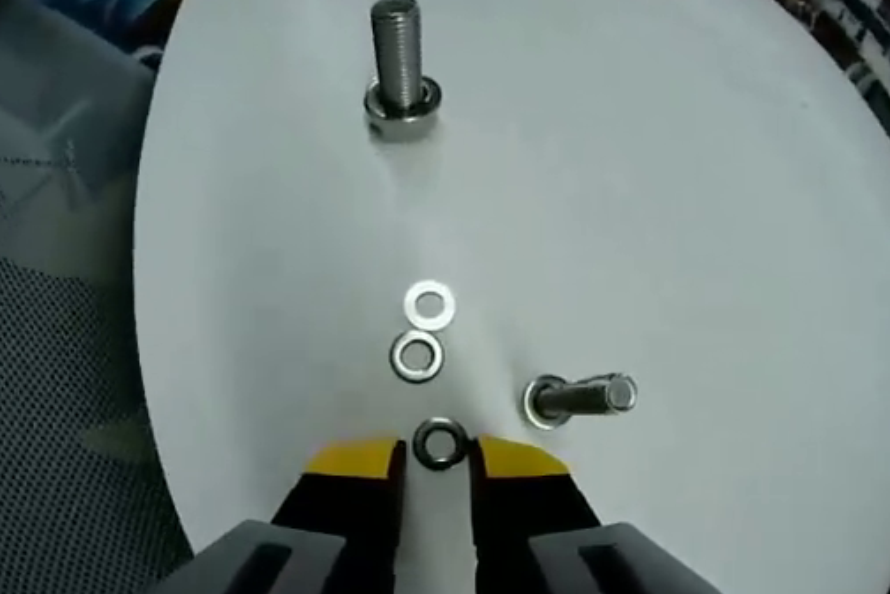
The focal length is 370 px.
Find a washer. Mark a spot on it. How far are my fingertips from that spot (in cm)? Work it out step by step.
Where the fingertips would meet: pixel (452, 427), depth ~ 12.8 cm
Washer: pixel (426, 287), depth ~ 14.3 cm
Ahead = object depth - fingertip depth = 14.3 - 12.8 = 1.5 cm
Right of the fingertips ~ -0.9 cm
Down from the fingertips ~ -5.1 cm
Total distance = sqrt(ahead**2 + right**2 + down**2) = sqrt(1.5**2 + (-0.9)**2 + (-5.1)**2) = 5.4 cm
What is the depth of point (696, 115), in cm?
18.2
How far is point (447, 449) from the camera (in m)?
0.122
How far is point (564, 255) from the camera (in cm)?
14.7
